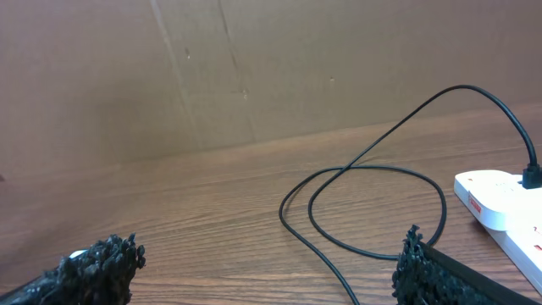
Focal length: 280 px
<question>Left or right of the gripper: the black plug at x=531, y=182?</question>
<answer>right</answer>
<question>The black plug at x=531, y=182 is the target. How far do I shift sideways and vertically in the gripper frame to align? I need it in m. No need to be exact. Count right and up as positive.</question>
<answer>[0.24, -0.06]</answer>
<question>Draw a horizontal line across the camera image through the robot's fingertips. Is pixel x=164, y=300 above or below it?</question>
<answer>below</answer>
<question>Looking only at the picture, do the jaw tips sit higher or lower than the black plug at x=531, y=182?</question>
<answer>lower</answer>
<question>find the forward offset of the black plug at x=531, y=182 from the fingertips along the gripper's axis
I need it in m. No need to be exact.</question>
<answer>0.15</answer>
